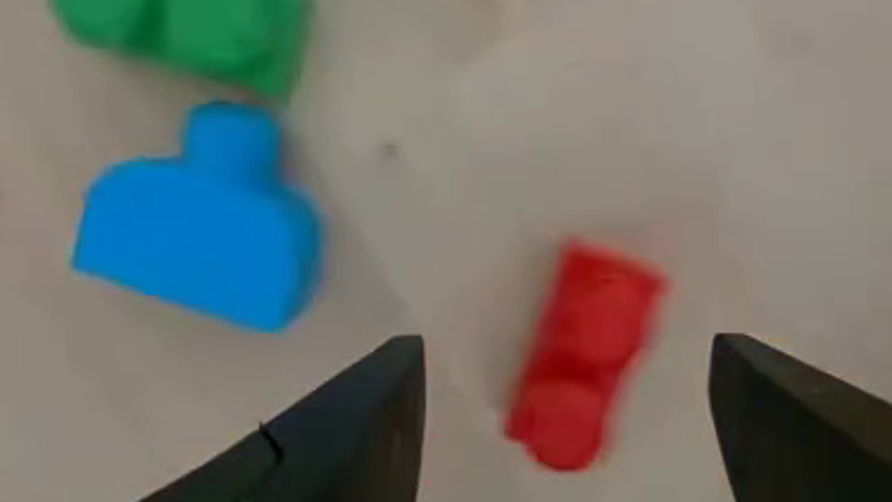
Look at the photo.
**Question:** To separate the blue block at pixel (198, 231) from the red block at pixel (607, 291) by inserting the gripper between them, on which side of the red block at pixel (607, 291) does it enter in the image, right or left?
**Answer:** left

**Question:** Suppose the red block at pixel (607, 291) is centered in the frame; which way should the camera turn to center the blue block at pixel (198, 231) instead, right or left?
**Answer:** left

